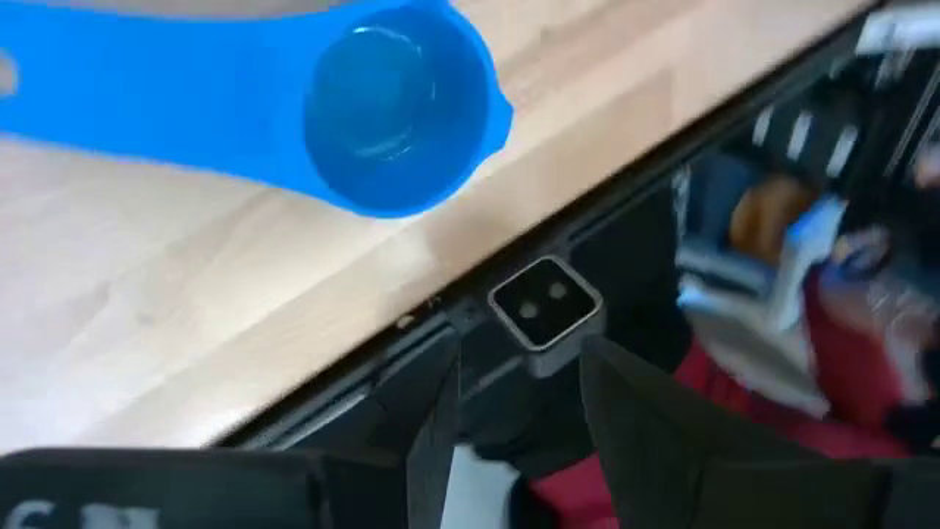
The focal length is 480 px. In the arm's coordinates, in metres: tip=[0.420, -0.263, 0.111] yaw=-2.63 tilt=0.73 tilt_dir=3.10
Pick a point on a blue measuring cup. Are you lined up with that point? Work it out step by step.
Blue measuring cup: at (338, 103)
Where the gripper would land if it went straight down: (372, 216)
Error right in the image ≈ 0.006 m (as if seen from straight overhead; perspective puts the point's pixel left of the landing spot)
Error up in the image ≈ 0.027 m
Image right, in the arm's axes = (cos(yaw), sin(yaw)) = (cos(-2.63), sin(-2.63)) = (-0.872, -0.490)
Image up, in the arm's axes = (-sin(yaw), cos(yaw)) = (0.490, -0.872)
Move = error right · image right + error up · image up = 0.006 · (-0.872, -0.490) + 0.027 · (0.490, -0.872) = (0.008, -0.026) m
Goal = tip + move = (0.420, -0.263) + (0.008, -0.026) = (0.428, -0.289) m
Length of the move = √(0.008² + (-0.026)²) = 0.027 m
Lined up (within 0.02 m)? 0.027 ≥ 0.02, so no
